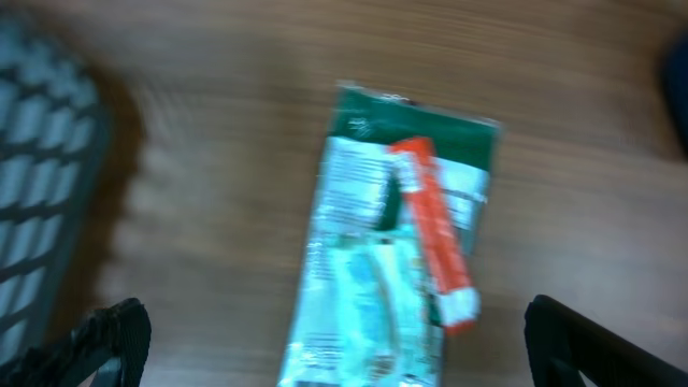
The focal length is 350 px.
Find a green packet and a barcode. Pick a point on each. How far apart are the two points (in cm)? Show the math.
Green packet: at (359, 214), depth ≈ 28.2 cm
Barcode: at (404, 162), depth ≈ 27.4 cm
Offset across the image ≈ 5.4 cm
Depth offset = 28.2 - 27.4 = 0.8 cm
Total distance = √(offset across the image² + depth offset²) = √(5.4² + 0.8²) = 5.5 cm
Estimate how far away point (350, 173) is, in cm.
28.2
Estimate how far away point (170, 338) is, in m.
0.28
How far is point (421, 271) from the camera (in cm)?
27.1
